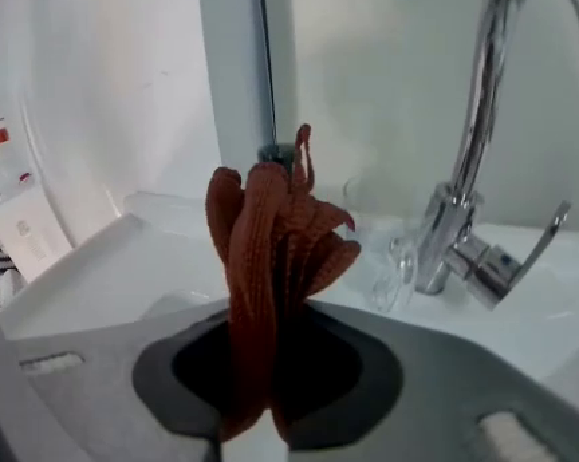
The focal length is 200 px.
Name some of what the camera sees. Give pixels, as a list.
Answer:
- lever handle [543, 241]
- cloth [270, 252]
- faucet [493, 34]

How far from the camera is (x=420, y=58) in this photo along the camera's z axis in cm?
22.5

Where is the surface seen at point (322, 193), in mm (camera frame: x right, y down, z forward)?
(68, -76, 408)

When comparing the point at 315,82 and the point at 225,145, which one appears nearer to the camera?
the point at 225,145

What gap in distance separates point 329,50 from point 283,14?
0.345 feet

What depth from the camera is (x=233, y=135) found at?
26.6 cm

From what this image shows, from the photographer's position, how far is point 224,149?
0.834 feet

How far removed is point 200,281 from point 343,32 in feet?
1.43

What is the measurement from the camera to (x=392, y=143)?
0.32 metres

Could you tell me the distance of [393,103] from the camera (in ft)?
0.92

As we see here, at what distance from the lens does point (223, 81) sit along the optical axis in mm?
212

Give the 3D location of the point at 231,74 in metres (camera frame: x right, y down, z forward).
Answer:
(-0.078, -0.217, 0.221)

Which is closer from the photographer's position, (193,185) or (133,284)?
(133,284)

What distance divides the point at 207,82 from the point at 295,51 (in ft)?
0.60

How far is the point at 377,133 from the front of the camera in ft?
1.03

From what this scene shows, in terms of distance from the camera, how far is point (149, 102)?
22.4 centimetres

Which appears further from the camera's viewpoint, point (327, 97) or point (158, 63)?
point (327, 97)

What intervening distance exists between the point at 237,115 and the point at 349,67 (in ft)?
0.67
